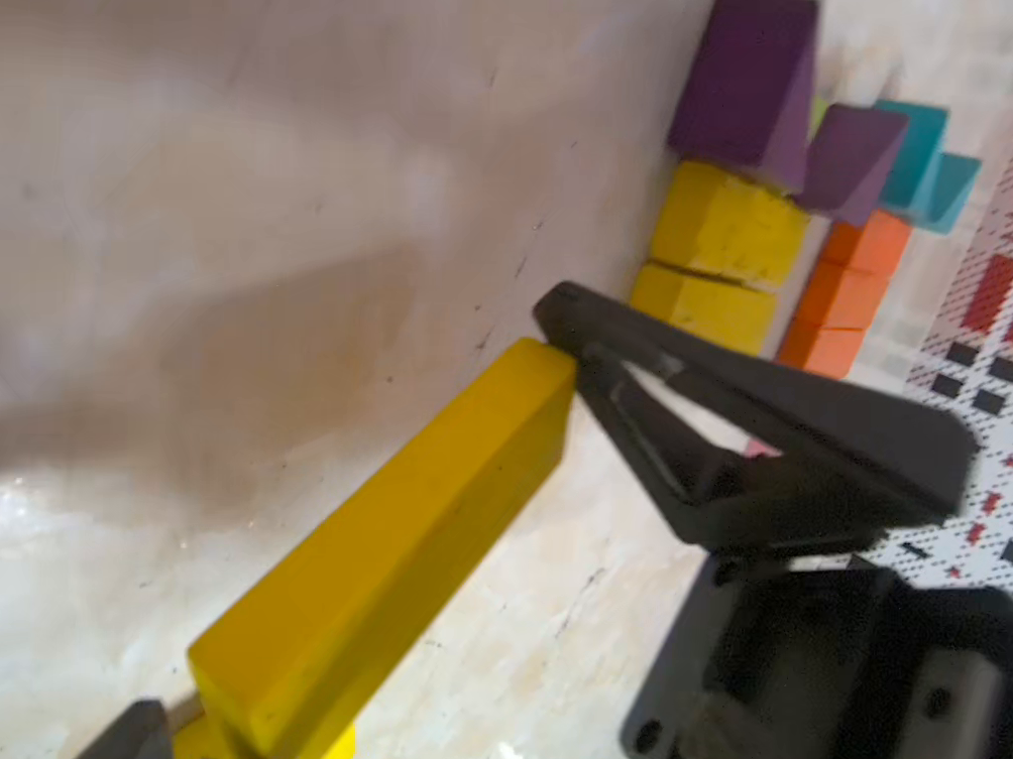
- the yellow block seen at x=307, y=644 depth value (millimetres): 99
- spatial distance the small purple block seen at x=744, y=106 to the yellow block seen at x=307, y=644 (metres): 0.17
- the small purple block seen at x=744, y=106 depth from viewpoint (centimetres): 19
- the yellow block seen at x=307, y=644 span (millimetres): 91
